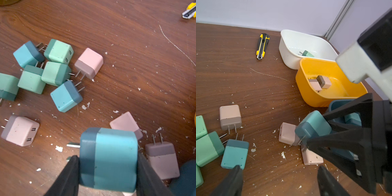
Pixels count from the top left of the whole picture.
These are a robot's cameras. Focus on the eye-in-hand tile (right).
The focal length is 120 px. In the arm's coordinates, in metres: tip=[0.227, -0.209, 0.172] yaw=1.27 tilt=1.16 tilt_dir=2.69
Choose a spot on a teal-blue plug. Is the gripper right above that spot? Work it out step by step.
Teal-blue plug: pixel (235, 154)
Where the gripper would land: (250, 185)
Error right in the image ≈ -0.036 m
Error up in the image ≈ 0.040 m
Image right, in the arm's axes = (cos(yaw), sin(yaw)) = (cos(1.27), sin(1.27)) = (0.296, 0.955)
Image up, in the arm's axes = (-sin(yaw), cos(yaw)) = (-0.955, 0.296)
Move = error right × image right + error up × image up = -0.036 × (0.296, 0.955) + 0.040 × (-0.955, 0.296) = (-0.049, -0.023) m
Goal = tip + move = (0.227, -0.209) + (-0.049, -0.023) = (0.178, -0.232) m
Length of the move = √((-0.049)² + (-0.023)²) = 0.054 m
Lined up (within 0.02 m)? 0.054 ≥ 0.02, so no
